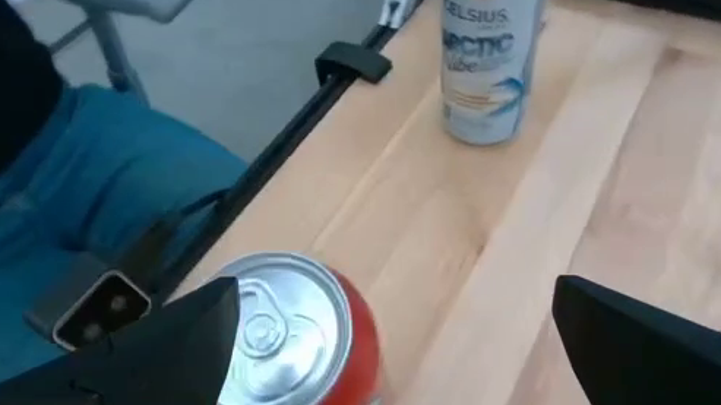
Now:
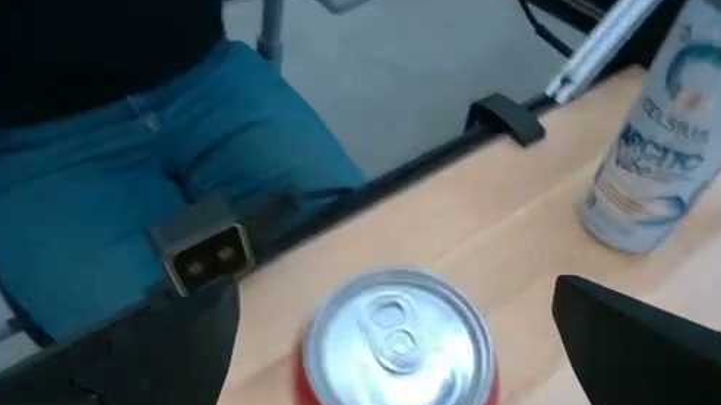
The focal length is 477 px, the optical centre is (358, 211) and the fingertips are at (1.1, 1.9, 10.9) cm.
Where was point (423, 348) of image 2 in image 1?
[284, 322]
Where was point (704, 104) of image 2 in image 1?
out of view
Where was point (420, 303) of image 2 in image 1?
[272, 282]
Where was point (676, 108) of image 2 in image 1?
[472, 0]
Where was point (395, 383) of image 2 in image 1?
[265, 367]
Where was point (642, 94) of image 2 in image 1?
out of view
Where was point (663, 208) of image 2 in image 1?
[503, 93]
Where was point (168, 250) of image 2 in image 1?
[50, 325]
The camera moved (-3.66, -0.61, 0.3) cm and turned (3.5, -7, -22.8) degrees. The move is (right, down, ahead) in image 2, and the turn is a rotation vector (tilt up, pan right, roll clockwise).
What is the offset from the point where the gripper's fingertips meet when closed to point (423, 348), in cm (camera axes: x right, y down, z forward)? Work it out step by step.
In image 1: (284, 322)
Lens distortion: small
Without the rotation = (284, 322) rotated by (-3.5, 7, 22.8) degrees = (298, 324)
Parallax in x = 298 - 423 = -125 px
Pixels from centre = 298 - 358 = -60 px
Depth = (focal length × move right - pixels from centre × move ahead) / parallax = (477 × (-3.66) - (-60) × 0.3) / (-125) = (-1745.82 - (-18)) / (-125) = -1727.82 / (-125) = 13.8 cm
Right of the camera = (x - centre x) × depth / focal length = (423 - 358) × 13.8 / 477 = 1.9 cm
Down from the camera = (y - centre y) × depth / focal length = (348 - 211) × 13.8 / 477 = 4.0 cm
From the fingertips = (right, down, depth) - fingertips = (1.9, 4.0, 13.8) - (1.1, 1.9, 10.9) = (0.8, 2.1, 2.9) cm
Between the fingers? no
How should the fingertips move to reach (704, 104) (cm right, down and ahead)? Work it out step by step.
In image 1: out of view, so can't triangulate
Depth ≈ 22.3 cm
Right of the camera ≈ 16.4 cm
Down from the camera ≈ -5.1 cm
From the fingertips = (right, down, depth) - fingertips = (16.4, -5.1, 22.3) - (1.1, 1.9, 10.9) = (15.3, -7.0, 11.4) cm
Between the fingers? no
